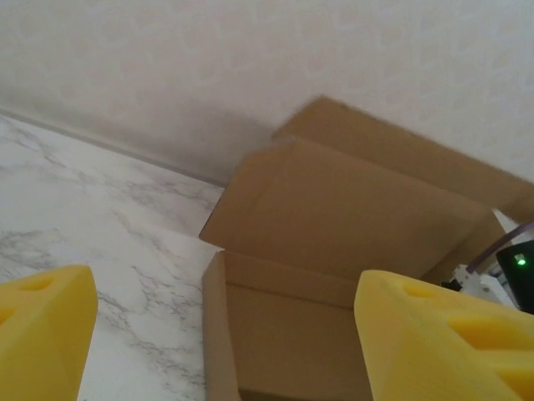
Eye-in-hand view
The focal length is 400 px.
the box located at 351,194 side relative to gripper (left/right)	right
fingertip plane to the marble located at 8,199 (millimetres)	287
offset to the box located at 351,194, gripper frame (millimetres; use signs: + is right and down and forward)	(130, 161, 284)
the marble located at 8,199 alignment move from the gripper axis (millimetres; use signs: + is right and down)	(-245, 175)
